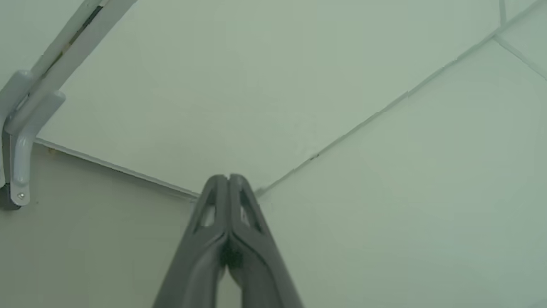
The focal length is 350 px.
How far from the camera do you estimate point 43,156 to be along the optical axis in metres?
0.91

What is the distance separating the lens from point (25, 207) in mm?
784

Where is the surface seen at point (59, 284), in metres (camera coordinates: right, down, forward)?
(-0.483, 0.300, 0.740)

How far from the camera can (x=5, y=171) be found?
74.2 centimetres

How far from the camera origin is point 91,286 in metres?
0.81

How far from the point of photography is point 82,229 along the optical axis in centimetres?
88.7

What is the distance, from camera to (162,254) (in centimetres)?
109.4

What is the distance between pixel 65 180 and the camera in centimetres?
93.9

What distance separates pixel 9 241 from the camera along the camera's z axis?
70.0 centimetres

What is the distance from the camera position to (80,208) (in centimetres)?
92.4
